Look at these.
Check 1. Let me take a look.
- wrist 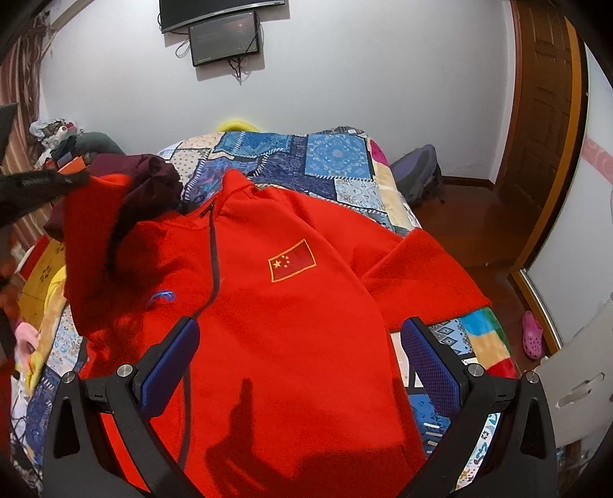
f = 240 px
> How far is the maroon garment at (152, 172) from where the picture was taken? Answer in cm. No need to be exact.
approx. 34 cm
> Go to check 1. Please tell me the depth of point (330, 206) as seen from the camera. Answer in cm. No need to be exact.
approx. 33 cm
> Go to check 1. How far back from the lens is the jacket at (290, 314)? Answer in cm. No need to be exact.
approx. 22 cm
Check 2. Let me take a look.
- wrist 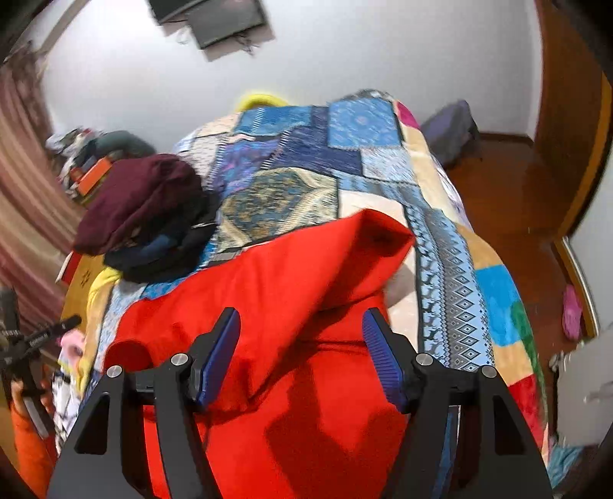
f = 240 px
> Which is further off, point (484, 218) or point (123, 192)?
point (484, 218)
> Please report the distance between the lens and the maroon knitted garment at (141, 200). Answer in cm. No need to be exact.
approx. 33 cm
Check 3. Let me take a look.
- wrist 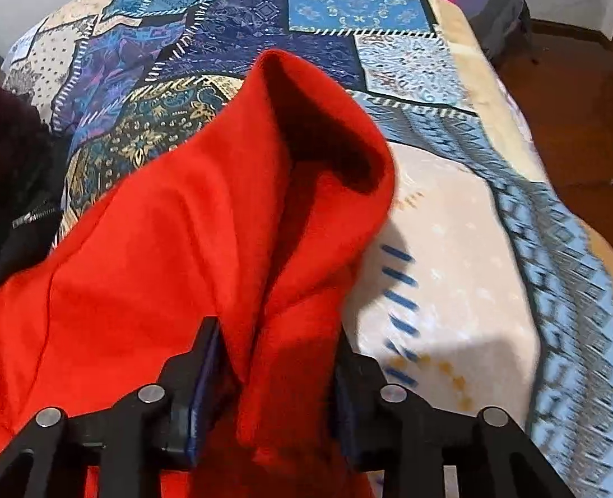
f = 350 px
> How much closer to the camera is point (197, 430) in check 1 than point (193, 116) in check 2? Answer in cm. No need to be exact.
110 cm
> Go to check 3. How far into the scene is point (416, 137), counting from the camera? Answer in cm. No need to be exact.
approx. 27 cm
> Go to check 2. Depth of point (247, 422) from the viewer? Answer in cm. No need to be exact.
approx. 15 cm
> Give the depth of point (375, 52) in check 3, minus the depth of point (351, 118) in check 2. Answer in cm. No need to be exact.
-21 cm
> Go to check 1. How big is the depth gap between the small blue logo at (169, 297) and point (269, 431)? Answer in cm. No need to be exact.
approx. 18 cm
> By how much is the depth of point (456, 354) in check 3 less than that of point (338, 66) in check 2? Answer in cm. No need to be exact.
87 cm
